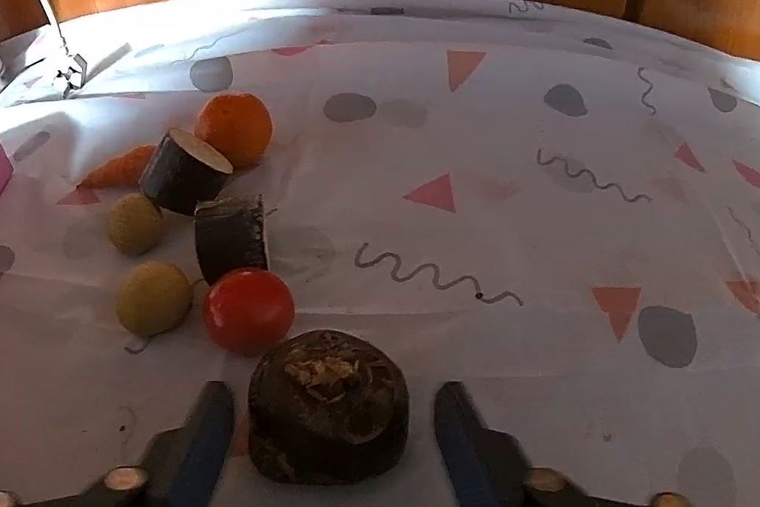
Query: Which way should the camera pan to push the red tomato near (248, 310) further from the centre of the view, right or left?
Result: right
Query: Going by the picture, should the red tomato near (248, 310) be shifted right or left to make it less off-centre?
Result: right
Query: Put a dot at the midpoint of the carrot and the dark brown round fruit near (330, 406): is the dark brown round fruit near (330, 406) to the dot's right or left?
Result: right
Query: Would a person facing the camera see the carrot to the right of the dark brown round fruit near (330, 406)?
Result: yes
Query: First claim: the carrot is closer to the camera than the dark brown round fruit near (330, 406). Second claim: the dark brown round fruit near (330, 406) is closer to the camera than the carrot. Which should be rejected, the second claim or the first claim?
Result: the first claim
